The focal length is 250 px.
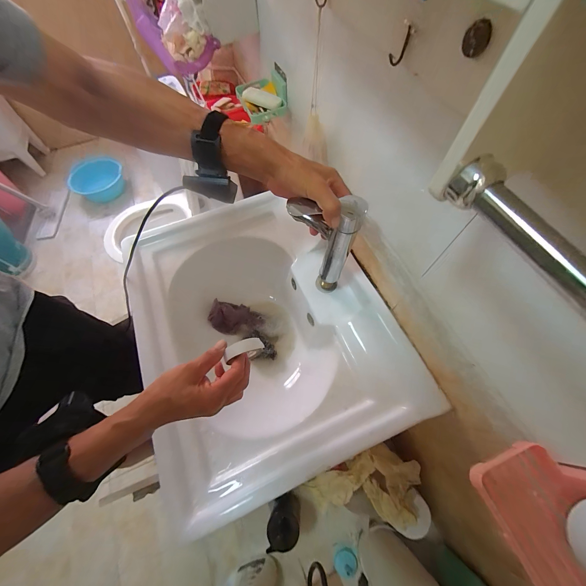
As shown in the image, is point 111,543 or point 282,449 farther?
point 111,543

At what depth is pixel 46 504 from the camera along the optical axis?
0.876ft

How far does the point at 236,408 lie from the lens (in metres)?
0.557

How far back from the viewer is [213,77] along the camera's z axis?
35.17 inches

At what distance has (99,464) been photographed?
0.910 feet

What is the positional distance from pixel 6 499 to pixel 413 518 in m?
0.687

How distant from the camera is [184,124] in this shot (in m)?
0.319

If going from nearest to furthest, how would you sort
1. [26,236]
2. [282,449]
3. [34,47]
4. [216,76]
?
1. [34,47]
2. [282,449]
3. [216,76]
4. [26,236]

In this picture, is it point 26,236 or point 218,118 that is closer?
point 218,118

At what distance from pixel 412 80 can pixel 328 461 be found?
1.702 ft

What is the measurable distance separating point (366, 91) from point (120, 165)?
216.1 cm

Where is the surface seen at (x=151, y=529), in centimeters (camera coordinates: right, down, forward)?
(-52.3, 87.7, 94.4)

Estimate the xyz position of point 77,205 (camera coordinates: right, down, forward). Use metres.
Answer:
(-1.549, -0.628, 1.827)

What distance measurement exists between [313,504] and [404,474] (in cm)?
24.3

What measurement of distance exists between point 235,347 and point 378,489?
545 millimetres

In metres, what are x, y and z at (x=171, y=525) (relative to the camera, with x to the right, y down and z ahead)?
(-0.449, 0.858, 0.937)

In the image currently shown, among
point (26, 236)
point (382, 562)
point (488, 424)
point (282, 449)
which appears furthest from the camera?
point (26, 236)

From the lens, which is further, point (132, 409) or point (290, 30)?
point (290, 30)

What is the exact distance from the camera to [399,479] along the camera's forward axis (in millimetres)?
599

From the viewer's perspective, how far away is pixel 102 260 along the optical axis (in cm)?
169.4

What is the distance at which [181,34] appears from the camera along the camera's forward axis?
0.545 m

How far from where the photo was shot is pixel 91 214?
182.8 centimetres

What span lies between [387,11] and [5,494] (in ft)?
2.036
